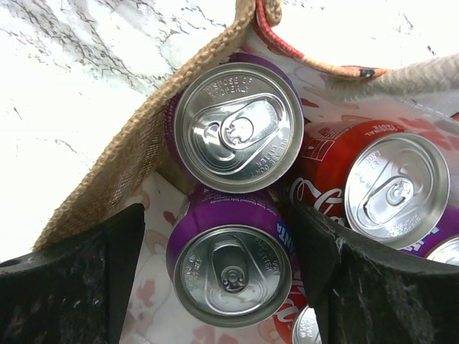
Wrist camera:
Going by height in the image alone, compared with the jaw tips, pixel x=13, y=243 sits lower.
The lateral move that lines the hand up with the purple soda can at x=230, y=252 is 6 mm right.
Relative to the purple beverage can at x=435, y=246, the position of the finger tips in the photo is higher.
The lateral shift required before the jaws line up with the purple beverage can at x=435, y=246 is 109 mm right.
